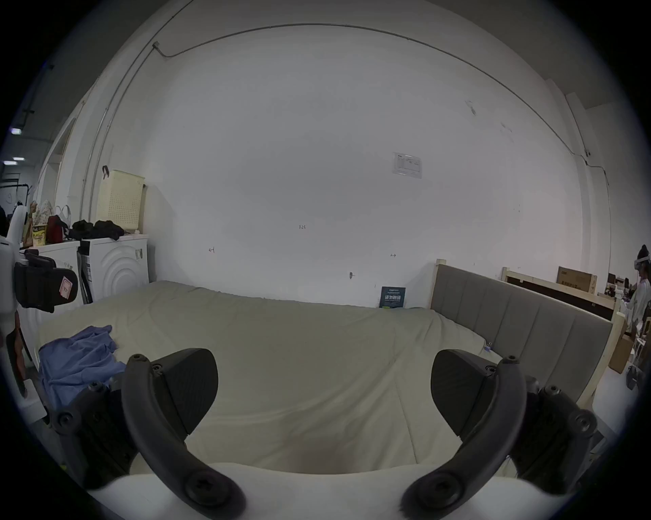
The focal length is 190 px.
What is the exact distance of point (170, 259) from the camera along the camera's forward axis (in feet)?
3.958

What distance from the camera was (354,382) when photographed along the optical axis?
1.603ft

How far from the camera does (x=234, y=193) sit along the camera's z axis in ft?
3.811

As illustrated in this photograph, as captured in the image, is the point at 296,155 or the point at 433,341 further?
the point at 296,155

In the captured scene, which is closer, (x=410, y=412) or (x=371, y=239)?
(x=410, y=412)

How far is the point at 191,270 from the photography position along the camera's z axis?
1.216 m

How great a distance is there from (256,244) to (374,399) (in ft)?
3.561

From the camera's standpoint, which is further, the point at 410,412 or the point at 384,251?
the point at 384,251

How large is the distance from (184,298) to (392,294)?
1317 mm

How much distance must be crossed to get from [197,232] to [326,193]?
95.8cm

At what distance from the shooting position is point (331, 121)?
1106 mm

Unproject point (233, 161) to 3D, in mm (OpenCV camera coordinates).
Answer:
(-641, -692, 1132)

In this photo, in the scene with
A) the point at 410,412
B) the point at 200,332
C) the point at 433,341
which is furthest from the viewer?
the point at 433,341

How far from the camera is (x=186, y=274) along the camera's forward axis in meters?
1.219

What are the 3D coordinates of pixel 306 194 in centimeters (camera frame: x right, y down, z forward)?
(-12.3, -41.9, 117.2)

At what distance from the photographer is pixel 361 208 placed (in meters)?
1.188

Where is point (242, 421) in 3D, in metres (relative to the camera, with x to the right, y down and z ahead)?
(-0.187, 0.363, 0.305)

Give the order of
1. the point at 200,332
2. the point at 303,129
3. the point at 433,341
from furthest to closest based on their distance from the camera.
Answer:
1. the point at 303,129
2. the point at 433,341
3. the point at 200,332

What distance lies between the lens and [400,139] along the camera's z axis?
1.126 metres

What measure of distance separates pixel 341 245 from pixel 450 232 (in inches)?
32.32

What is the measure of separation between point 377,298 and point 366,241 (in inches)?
15.38

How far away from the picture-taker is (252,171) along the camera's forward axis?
1.146m

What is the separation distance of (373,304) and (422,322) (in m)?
0.405
